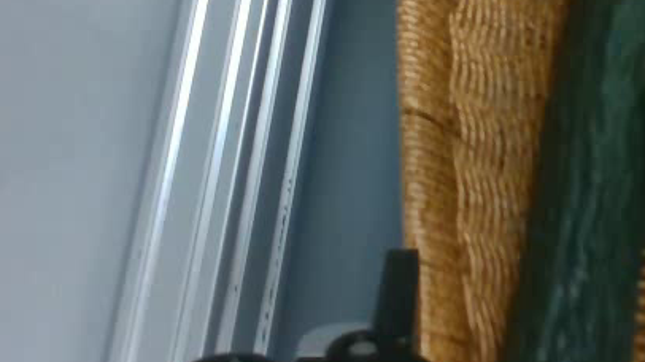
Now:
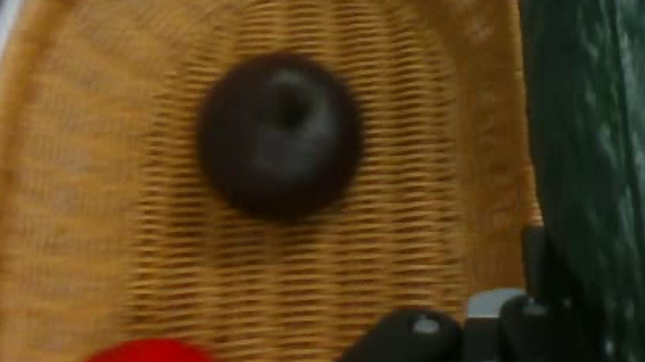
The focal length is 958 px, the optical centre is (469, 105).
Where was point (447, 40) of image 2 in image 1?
out of view
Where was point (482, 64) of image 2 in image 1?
out of view
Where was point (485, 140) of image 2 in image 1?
out of view
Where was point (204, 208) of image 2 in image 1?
out of view
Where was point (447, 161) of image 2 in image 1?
out of view
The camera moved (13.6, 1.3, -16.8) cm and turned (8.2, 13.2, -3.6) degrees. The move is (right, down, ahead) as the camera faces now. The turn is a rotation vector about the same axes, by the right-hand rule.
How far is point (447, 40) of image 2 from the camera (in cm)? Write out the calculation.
Match in image 1: out of view, so can't triangulate
Estimated depth ≈ 50.4 cm
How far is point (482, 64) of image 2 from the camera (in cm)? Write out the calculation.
Match in image 1: out of view, so can't triangulate
Estimated depth ≈ 48.4 cm
